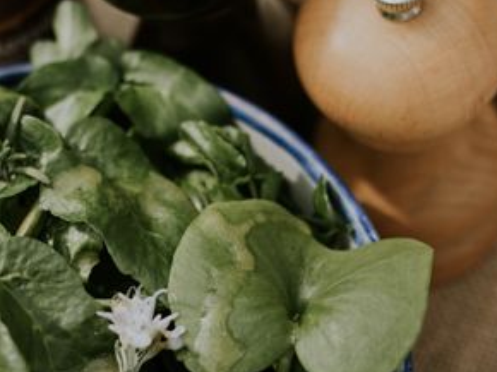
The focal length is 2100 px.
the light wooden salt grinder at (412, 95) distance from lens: 20.6 inches
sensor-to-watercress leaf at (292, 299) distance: 19.1 inches
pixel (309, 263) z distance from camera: 19.2 inches
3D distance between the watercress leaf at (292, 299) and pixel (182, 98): 2.8 inches
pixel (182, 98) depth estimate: 21.0 inches
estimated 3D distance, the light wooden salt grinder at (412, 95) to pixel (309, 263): 2.4 inches
